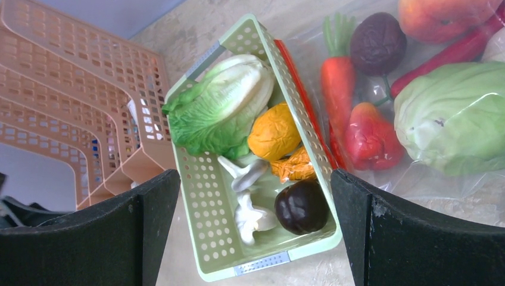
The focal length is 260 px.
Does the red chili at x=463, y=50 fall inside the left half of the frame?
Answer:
no
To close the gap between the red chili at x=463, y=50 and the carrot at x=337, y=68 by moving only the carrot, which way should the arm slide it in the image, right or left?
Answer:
right
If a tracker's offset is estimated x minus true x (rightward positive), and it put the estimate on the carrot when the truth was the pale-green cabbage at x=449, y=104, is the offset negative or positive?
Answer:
negative
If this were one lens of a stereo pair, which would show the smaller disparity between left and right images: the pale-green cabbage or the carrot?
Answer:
the carrot
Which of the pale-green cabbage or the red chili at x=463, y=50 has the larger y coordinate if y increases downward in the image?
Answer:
the pale-green cabbage
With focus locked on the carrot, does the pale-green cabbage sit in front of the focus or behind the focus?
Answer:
in front of the focus
